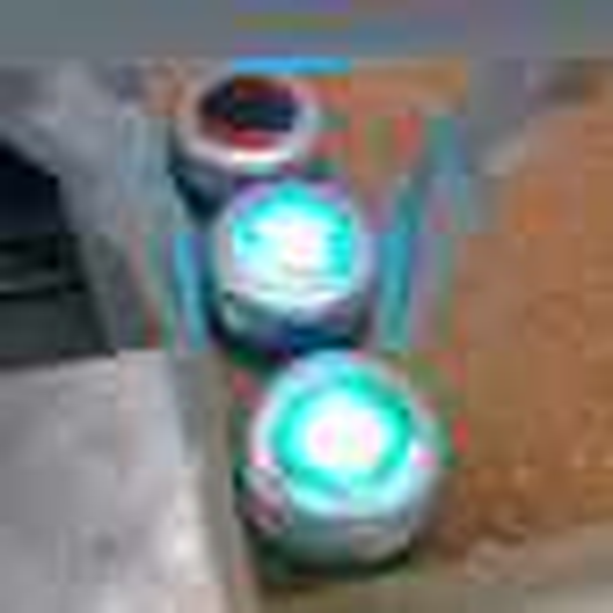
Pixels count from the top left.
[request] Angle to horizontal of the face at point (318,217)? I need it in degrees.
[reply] approx. 9 deg
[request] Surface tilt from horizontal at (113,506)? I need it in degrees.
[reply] approx. 2 deg
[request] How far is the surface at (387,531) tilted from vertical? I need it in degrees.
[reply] approx. 25 deg
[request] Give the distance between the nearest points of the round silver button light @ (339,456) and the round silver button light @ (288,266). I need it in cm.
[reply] approx. 1.5 cm
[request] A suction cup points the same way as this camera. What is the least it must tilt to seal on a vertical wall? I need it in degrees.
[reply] approx. 55 deg
